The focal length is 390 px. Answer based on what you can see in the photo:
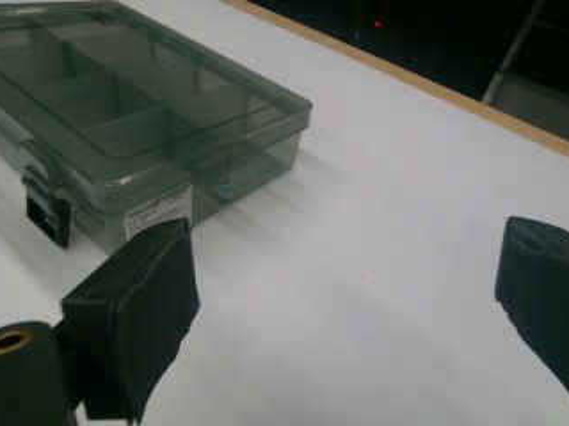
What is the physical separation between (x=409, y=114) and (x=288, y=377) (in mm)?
274

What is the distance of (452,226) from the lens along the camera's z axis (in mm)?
238

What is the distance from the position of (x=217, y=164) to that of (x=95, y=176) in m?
0.056

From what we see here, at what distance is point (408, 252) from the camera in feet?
0.704

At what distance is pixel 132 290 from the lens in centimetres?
6.7

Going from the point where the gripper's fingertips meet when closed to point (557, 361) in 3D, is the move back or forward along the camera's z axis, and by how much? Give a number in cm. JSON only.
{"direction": "back", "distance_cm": 4.1}

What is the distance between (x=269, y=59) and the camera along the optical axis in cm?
39.0

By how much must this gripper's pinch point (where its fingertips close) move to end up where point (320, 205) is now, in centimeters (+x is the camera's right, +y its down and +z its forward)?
(0.6, -1.1, 12.2)

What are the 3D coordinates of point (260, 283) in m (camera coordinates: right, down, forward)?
(-0.011, 0.033, 0.184)

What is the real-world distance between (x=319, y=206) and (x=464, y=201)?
0.354 feet

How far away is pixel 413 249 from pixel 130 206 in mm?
149

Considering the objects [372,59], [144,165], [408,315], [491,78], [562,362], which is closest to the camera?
[562,362]

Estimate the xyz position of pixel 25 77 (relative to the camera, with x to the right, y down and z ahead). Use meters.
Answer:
(-0.153, -0.081, 0.239)

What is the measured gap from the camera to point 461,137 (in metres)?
0.330

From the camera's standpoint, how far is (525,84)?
143.3cm

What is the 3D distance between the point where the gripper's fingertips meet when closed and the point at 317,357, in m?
0.072

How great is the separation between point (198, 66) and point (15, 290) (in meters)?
0.178

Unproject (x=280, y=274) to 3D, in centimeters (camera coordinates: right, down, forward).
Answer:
(-0.2, 3.0, 19.0)

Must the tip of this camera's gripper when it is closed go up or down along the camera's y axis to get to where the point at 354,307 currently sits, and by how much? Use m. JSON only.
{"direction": "down", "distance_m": 0.039}

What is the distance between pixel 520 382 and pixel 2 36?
14.00 inches

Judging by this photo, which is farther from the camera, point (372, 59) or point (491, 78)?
point (491, 78)

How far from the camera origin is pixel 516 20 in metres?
1.352

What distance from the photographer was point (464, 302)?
0.194 m

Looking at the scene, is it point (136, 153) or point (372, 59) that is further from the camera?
point (372, 59)

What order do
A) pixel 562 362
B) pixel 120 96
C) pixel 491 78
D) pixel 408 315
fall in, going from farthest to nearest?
pixel 491 78, pixel 120 96, pixel 408 315, pixel 562 362

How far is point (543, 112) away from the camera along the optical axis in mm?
1442

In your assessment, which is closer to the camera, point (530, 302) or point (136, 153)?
point (530, 302)
